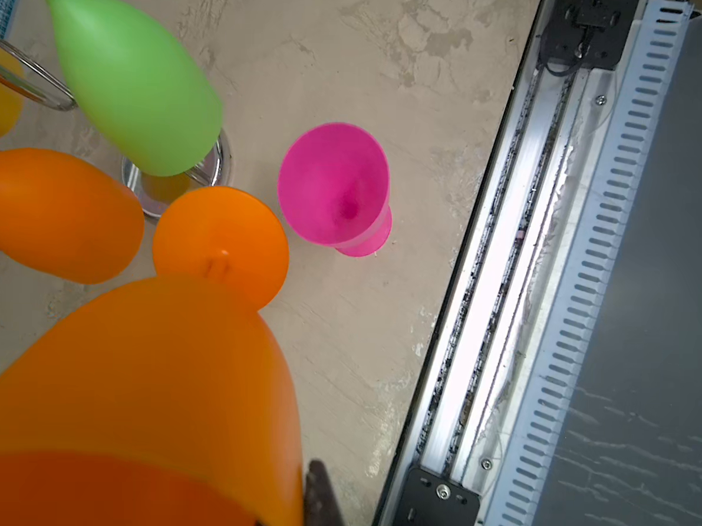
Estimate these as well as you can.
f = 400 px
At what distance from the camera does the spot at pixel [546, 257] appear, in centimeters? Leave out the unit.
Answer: 42.5
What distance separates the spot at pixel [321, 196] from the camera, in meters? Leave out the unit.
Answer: 0.351
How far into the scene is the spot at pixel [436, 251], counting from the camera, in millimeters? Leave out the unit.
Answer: 438
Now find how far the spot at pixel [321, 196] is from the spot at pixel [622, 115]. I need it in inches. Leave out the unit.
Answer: 12.2
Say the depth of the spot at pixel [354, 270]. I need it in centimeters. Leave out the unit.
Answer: 44.8
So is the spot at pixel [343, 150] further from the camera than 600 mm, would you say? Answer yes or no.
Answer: no
